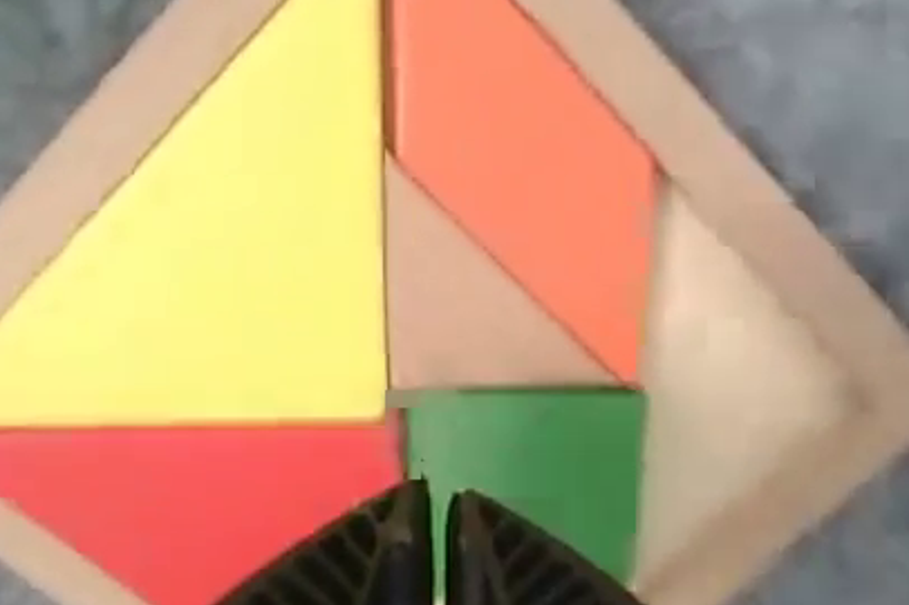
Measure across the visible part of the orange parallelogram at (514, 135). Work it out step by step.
True size ≈ 2.7 cm
Edges: (439, 204), (581, 74)
Size in pixels = sqrt((581 - 439)^2 + (204 - 74)^2) = 193 px
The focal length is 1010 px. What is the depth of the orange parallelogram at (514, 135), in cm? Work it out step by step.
Distance from the camera = focal length * true size / size in pixels = 1010 * 2.7 / 193 = 14.1 cm
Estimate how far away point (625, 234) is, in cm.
15.1
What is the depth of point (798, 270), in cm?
15.8
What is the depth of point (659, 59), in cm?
14.7
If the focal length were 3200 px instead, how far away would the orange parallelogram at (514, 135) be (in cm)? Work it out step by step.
Distance from the camera = focal length * true size / size in pixels = 3200 * 2.7 / 193 = 44.8 cm
